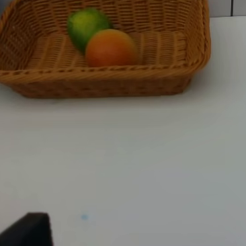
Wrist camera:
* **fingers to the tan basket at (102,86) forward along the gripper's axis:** 40 centimetres
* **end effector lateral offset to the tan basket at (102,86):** 9 centimetres to the left
